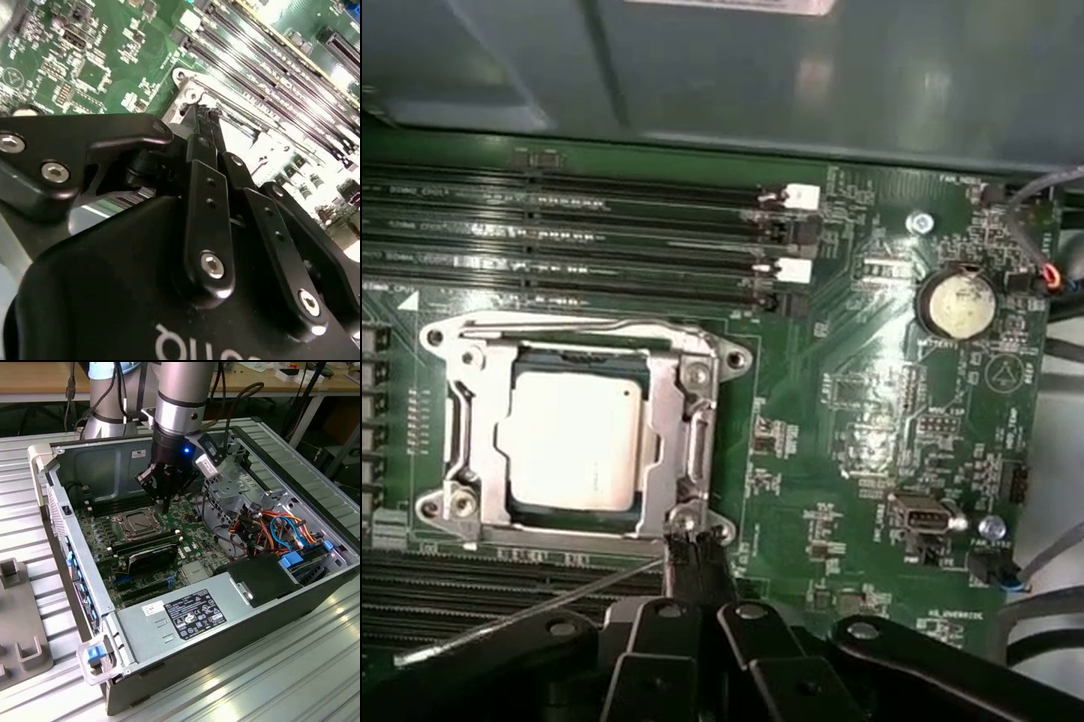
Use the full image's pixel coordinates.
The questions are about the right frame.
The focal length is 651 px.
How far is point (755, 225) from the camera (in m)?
0.193
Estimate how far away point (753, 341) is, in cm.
20.3
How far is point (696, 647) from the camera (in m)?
0.097
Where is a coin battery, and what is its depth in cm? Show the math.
Location: (955, 303)
Edges: (914, 302), (997, 302)
Size in the image = 997 - 914 = 83 px
Actual size ≈ 2.4 cm
Depth = focal length · actual size / size in the image = 651 · 2.4 / 83 = 18.8 cm
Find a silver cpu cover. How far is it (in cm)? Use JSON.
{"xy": [696, 428], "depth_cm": 19.8}
